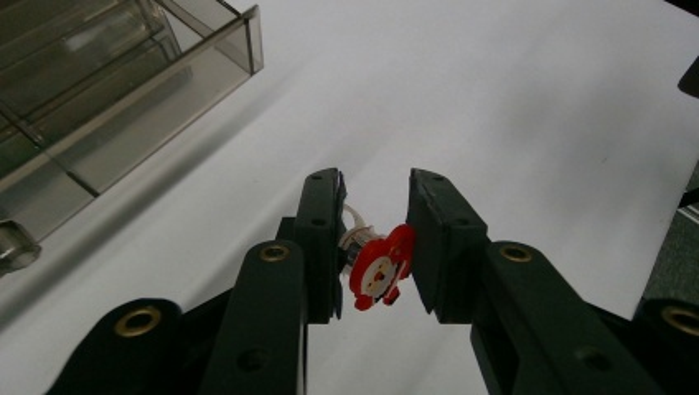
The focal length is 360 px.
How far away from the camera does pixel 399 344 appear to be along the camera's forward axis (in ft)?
0.561

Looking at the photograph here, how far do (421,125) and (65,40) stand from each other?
7.28 inches

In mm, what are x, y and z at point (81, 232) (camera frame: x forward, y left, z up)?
(177, 134, -18)

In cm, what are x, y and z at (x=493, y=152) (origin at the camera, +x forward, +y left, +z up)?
(22.3, -9.0, 2.9)

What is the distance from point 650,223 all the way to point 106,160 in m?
0.278

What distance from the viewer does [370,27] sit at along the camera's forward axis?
258 millimetres

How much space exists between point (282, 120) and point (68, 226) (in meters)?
0.124

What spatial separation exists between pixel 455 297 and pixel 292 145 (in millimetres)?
157

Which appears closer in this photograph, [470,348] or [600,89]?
[470,348]

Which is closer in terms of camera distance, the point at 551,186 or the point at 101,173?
the point at 101,173

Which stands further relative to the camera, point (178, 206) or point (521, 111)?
point (521, 111)

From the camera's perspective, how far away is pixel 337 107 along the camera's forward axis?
225mm

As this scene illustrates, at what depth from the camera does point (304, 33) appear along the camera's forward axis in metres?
0.249

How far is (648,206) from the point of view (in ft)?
0.716

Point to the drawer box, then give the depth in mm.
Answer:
[99,91], 181 mm

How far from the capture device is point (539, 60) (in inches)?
10.29

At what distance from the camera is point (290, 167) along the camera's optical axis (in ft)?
0.672

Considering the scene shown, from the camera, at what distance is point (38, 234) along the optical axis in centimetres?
10.8
